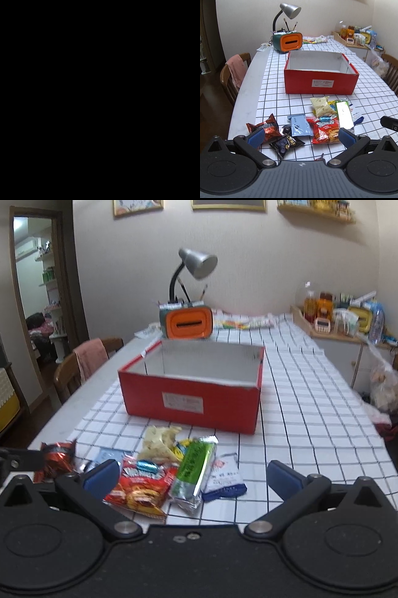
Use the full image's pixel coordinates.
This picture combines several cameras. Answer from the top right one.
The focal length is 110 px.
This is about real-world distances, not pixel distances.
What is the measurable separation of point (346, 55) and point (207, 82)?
8.755 ft

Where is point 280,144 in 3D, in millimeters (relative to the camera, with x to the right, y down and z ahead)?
(-48, 118, 277)

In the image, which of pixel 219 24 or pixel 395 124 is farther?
pixel 219 24

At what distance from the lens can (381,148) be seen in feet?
0.201

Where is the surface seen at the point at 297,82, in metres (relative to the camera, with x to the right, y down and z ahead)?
(-0.004, -0.059, 0.414)

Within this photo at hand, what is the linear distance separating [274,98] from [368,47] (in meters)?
1.120

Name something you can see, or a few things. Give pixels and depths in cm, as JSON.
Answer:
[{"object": "red box", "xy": [321, 82], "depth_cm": 40.7}, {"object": "snacks", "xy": [324, 131], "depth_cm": 29.0}]

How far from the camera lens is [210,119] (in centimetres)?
123.2

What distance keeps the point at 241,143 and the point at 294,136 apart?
9.16 inches

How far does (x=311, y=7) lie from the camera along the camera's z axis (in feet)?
2.965

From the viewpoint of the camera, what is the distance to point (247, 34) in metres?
0.976

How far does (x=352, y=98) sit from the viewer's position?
1.425ft

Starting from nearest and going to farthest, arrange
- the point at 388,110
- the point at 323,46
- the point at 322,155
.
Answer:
1. the point at 322,155
2. the point at 388,110
3. the point at 323,46

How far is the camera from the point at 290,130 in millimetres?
323

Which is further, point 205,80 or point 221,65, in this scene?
point 221,65

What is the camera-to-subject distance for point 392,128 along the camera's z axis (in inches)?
4.99

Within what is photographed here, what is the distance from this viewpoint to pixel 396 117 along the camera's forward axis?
0.350 metres

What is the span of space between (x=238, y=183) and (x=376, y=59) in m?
1.292
